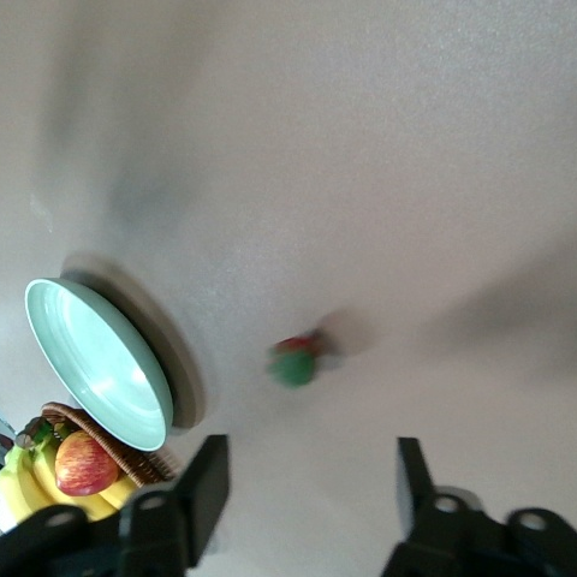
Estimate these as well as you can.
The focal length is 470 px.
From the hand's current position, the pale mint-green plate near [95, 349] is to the left.
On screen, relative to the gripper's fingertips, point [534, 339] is higher.
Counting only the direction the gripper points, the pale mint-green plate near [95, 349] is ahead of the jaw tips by 0.300 m.
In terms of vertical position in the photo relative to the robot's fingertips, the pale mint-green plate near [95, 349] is further up.
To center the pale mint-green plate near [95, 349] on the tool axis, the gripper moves 0.237 m to the left and 0.034 m down.
